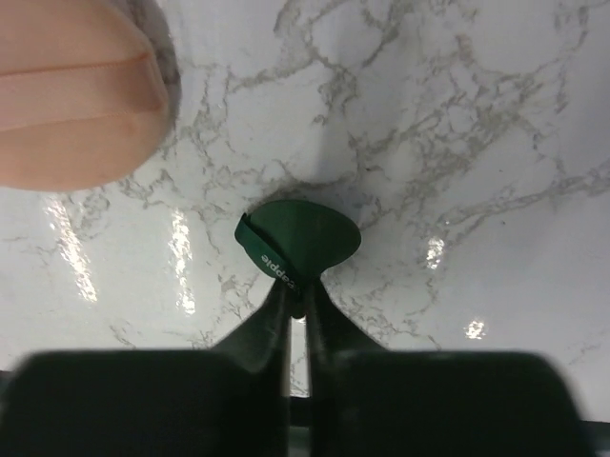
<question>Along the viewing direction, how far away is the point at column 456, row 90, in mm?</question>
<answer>Roughly 101 millimetres.</answer>
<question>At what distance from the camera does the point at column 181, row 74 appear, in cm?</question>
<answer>It's 10.0 centimetres away.</answer>
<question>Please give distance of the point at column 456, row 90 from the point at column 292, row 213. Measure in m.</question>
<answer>That's roughly 0.061 metres.</answer>
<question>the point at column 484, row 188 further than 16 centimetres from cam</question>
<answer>no</answer>
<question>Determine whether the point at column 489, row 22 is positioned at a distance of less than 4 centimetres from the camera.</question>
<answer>no</answer>
